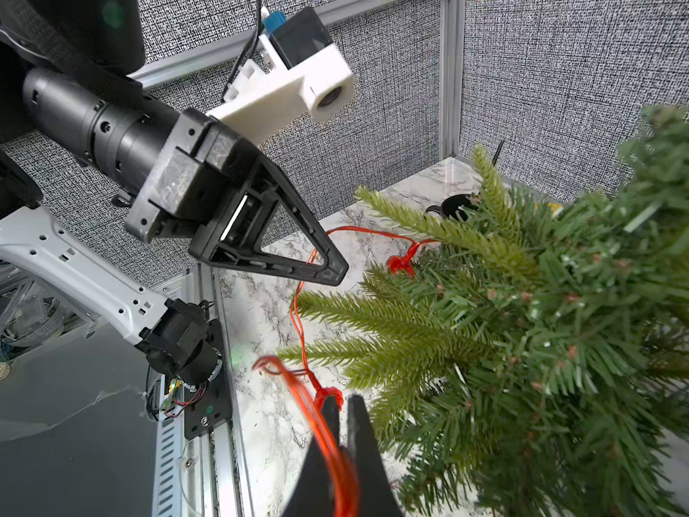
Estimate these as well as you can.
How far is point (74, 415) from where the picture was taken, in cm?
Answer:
Around 52.6 cm.
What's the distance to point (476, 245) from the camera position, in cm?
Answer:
It's roughly 14.0 cm from the lens.
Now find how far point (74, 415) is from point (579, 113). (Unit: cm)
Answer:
roughly 106.7 cm
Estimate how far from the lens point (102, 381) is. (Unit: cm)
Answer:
The depth is 56.6 cm.
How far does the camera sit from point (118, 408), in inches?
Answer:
Approximately 20.3 in.
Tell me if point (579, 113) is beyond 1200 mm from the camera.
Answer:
no
